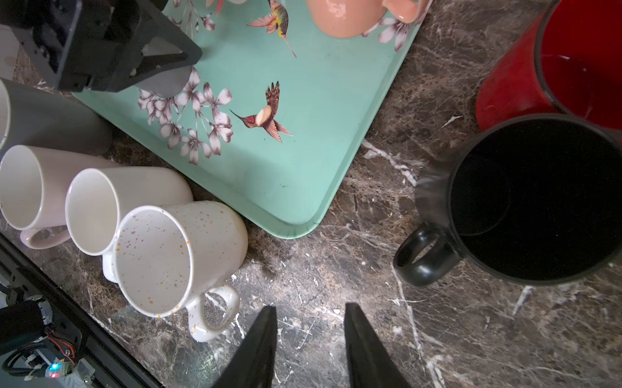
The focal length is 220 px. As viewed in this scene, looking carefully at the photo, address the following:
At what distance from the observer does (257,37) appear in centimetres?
25.0

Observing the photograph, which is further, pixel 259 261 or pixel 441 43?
pixel 259 261

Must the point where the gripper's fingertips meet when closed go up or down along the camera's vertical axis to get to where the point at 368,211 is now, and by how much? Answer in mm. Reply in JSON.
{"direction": "up", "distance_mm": 32}

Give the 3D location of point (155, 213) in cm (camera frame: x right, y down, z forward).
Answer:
(-14.4, 1.9, 19.9)

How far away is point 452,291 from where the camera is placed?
0.667 ft

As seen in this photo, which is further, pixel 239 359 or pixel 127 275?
pixel 127 275

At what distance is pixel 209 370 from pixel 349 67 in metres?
0.383

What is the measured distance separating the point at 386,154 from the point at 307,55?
0.431 ft

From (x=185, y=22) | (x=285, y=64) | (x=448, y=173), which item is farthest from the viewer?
(x=185, y=22)

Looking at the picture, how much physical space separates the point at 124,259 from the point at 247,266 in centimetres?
11.7

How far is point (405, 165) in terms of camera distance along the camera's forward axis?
21.3 centimetres

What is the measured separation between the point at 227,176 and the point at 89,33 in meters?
0.159

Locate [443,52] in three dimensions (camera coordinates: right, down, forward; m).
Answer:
(0.123, -0.122, 0.203)

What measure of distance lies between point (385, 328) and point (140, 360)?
353 millimetres

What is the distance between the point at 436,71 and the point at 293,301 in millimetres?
267

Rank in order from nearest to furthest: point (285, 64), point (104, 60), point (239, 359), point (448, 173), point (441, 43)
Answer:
point (239, 359), point (448, 173), point (104, 60), point (441, 43), point (285, 64)

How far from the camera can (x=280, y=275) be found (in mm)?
252

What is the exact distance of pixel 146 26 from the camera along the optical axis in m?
0.141

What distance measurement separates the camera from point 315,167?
234 millimetres

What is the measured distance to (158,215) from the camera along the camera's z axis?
20.9 cm

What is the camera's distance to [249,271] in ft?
0.865

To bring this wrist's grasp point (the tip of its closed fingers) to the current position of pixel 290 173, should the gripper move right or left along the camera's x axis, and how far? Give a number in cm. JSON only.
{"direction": "left", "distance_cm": 2.2}

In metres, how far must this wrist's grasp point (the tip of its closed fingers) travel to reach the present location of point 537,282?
0.115

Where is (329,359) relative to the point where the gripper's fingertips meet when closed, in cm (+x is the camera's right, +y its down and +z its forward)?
(2.1, 12.1, 14.2)

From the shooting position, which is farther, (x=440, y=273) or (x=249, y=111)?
(x=249, y=111)

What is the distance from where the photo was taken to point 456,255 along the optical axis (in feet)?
0.432

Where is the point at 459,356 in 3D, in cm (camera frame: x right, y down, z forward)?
(13.8, 14.4, 20.2)
